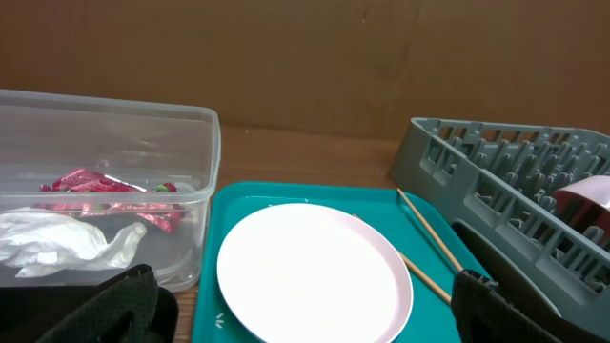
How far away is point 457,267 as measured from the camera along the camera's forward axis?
348 millimetres

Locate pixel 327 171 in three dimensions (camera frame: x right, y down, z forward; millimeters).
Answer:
(34, -1, 506)

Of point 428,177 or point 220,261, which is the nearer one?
point 220,261

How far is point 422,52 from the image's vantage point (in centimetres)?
58.9

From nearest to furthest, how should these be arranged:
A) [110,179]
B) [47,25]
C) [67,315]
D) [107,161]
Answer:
[67,315] < [110,179] < [107,161] < [47,25]

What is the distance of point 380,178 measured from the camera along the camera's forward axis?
521mm

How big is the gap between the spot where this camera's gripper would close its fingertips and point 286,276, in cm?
21.5

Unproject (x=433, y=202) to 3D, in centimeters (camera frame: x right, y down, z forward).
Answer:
(18.0, 4.3, 43.9)

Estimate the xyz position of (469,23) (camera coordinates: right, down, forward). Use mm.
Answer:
(305, -279, 573)

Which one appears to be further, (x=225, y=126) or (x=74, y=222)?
(x=225, y=126)

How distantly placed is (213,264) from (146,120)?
184 millimetres

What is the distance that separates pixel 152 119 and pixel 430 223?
370 mm

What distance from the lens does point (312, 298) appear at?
0.283m

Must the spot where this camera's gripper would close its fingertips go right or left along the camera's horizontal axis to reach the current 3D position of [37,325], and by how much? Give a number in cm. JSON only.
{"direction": "left", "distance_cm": 5.0}

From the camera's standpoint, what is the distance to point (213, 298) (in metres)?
0.264

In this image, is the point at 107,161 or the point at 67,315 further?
the point at 107,161

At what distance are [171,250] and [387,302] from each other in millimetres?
201

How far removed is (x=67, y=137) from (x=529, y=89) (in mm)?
838

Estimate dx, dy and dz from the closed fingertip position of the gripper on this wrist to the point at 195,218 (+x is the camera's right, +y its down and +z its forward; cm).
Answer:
(-8.4, 0.2, 14.4)

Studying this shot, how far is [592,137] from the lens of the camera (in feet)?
2.124

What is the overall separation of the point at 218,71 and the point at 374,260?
414 millimetres

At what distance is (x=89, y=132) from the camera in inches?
13.72

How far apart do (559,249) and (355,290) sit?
20.9 cm

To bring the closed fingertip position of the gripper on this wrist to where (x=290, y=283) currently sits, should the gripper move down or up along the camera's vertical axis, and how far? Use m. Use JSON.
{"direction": "down", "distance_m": 0.072}

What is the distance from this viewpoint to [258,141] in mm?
555

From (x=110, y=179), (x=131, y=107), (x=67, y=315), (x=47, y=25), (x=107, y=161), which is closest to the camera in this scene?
(x=67, y=315)

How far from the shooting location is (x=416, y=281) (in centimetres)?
32.8
